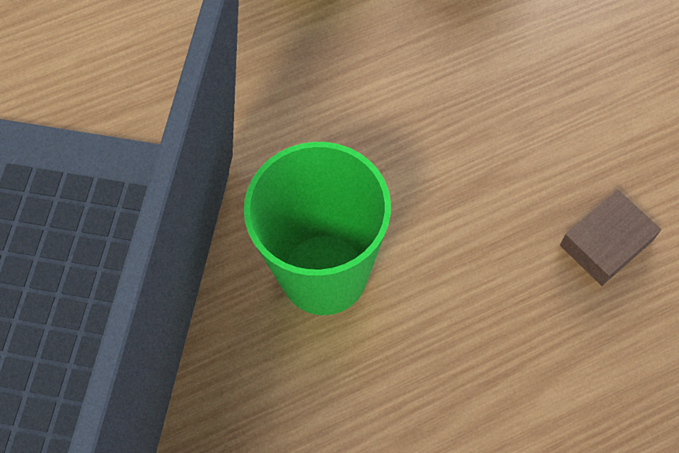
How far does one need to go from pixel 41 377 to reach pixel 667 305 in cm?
34.9

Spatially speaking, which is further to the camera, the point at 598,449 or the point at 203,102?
the point at 598,449

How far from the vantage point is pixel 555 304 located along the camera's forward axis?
52.9 centimetres

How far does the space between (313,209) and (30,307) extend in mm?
167

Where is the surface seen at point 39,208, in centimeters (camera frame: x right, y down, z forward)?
(-17.5, -1.1, 54.5)

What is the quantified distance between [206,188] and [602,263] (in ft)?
0.734

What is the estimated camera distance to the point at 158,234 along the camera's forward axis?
0.331 meters

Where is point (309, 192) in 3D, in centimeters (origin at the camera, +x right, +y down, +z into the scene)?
(-1.6, -1.8, 50.2)

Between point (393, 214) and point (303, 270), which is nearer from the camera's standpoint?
point (303, 270)

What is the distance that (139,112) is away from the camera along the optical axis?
0.584 meters

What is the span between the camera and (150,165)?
556 mm

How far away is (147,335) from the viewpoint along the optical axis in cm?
36.1

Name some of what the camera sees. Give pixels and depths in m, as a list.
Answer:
- cup (318, 223): 0.531 m

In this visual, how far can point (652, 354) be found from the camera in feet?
1.692

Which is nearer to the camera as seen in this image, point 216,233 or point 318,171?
point 318,171

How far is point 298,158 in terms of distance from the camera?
1.552ft

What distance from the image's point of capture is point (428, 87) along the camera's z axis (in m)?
0.587

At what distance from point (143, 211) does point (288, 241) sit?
8.04 inches
